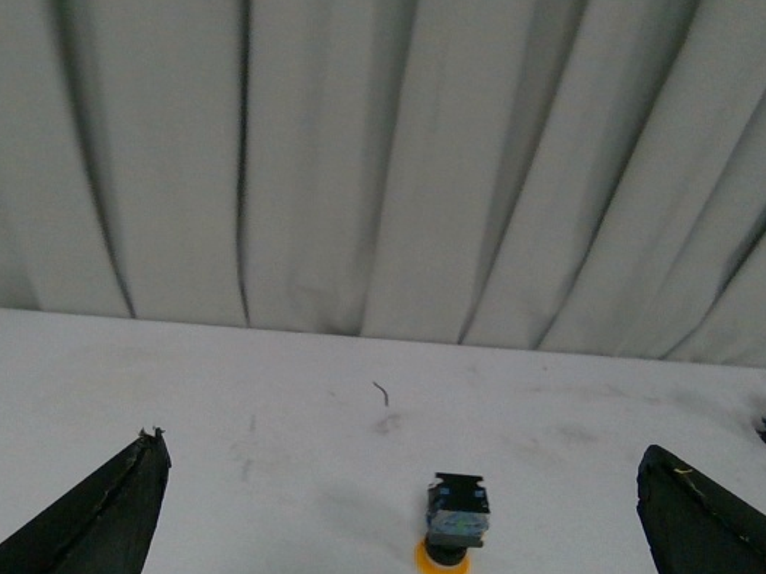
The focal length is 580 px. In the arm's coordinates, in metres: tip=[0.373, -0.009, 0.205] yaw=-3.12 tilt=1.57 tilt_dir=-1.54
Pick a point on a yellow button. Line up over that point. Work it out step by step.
Yellow button: at (454, 519)
Spot straight below the gripper: below the picture
Error right in the picture ≈ 0.080 m
Error up in the picture ≈ 0.172 m
Picture right, in the arm's axes = (cos(yaw), sin(yaw)) = (cos(-3.12), sin(-3.12)) = (-1.000, -0.022)
Picture up, in the arm's axes = (-sin(yaw), cos(yaw)) = (0.022, -1.000)
Move = error right × picture right + error up × picture up = 0.080 × (-1.000, -0.022) + 0.172 × (0.022, -1.000) = (-0.076, -0.174) m
Target = tip + move = (0.373, -0.009) + (-0.076, -0.174) = (0.297, -0.183) m
Length of the move = √((-0.076)² + (-0.174)²) = 0.190 m
Lined up to begin with (within 0.02 m)? 0.190 ≥ 0.02, so no
